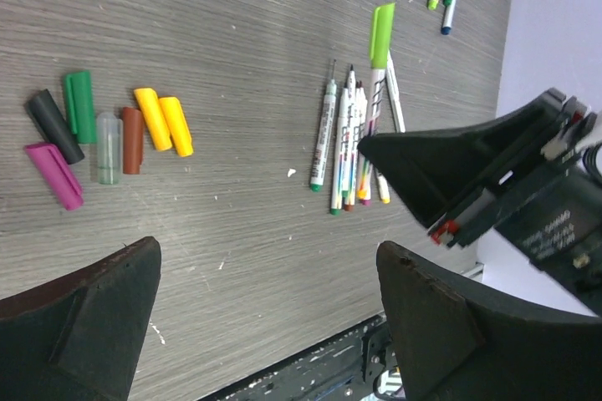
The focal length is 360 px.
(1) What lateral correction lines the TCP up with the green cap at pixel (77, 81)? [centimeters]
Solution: left by 10.7
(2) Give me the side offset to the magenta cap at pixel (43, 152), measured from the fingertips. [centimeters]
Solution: left by 12.3
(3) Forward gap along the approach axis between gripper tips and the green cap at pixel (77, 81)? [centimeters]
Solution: 9.9
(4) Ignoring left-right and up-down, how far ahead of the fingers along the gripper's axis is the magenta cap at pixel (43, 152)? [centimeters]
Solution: 6.4
